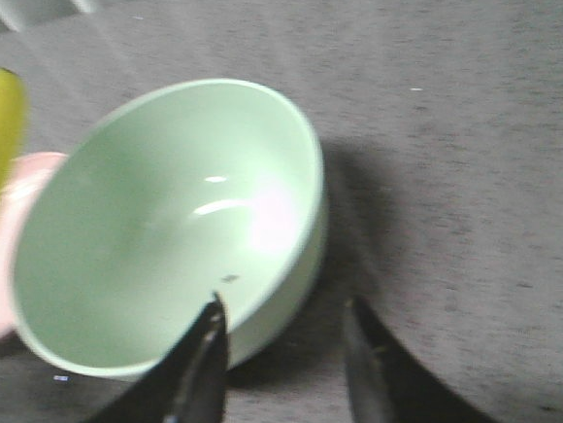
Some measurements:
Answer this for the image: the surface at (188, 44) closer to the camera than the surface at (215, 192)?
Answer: No
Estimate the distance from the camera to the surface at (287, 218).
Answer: 32.2 centimetres
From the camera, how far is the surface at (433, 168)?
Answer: 33.1 centimetres
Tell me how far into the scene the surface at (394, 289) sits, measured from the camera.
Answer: 29.0 centimetres
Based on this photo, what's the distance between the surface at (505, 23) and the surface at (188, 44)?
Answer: 33.1 centimetres
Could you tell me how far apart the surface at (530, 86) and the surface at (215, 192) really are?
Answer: 24.0 centimetres
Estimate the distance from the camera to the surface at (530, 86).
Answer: 34.3 centimetres
